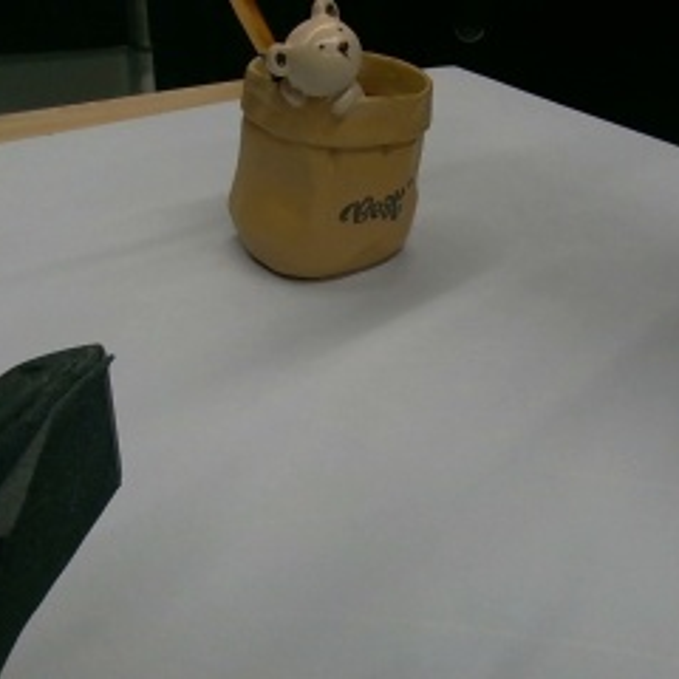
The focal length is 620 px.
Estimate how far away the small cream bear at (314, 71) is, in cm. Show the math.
Actual size ~ 2.7 cm
Opposite edges: (294, 92), (352, 34)
Apparent size = sqrt((352 - 294)**2 + (92 - 34)**2) = 82 px
Distance from the camera = focal length * actual size / apparent size = 620 * 2.7 / 82 = 20.4 cm
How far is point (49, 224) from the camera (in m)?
0.28
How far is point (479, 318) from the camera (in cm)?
26.2
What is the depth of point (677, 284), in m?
0.31
